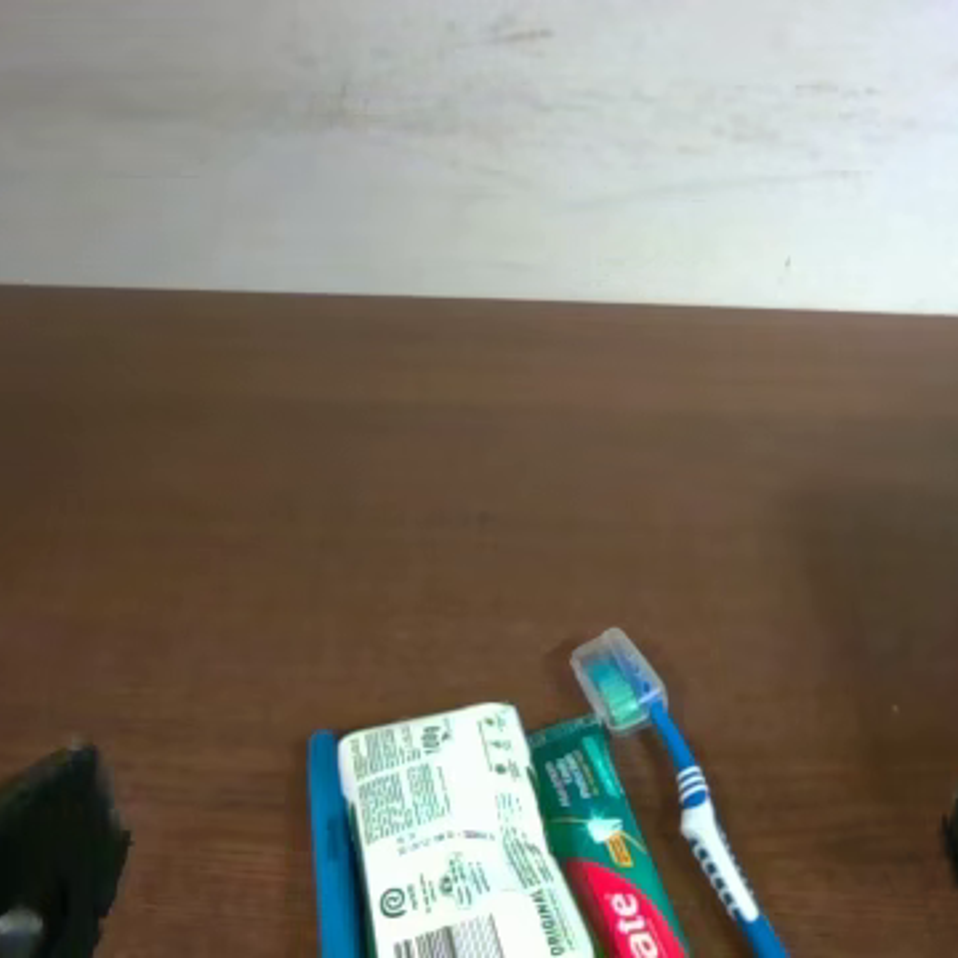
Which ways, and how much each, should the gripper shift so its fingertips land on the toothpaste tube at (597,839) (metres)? right by 0.016 m; down by 0.129 m; forward by 0.107 m
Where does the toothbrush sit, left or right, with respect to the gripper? right
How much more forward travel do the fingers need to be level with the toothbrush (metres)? 0.172 m
